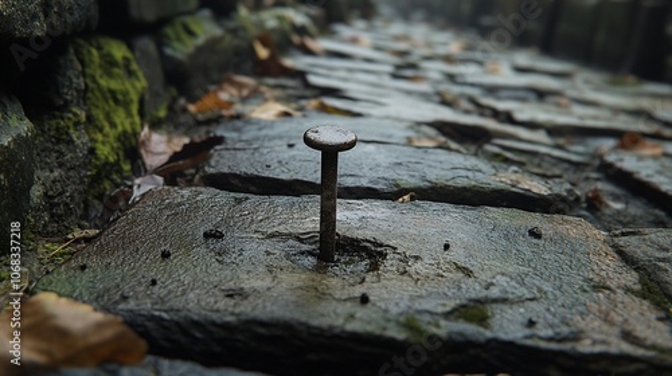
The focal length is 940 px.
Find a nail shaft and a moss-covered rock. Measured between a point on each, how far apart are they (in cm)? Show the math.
Nail shaft: at (329, 180), depth ~ 72.9 cm
Moss-covered rock: at (110, 108), depth ~ 94.1 cm
Gap in the image plane ~ 23.3 cm
Depth gap = 94.1 - 72.9 = 21.2 cm
Total distance = sqrt(gap in the image plane**2 + depth gap**2) = sqrt(23.3**2 + 21.2**2) = 31.5 cm
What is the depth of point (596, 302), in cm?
70.9
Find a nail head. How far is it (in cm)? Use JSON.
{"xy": [329, 138], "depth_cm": 70.9}
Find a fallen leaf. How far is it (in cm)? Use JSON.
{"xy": [190, 156], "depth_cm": 100.0}
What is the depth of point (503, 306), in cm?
69.6
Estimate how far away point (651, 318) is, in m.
0.695
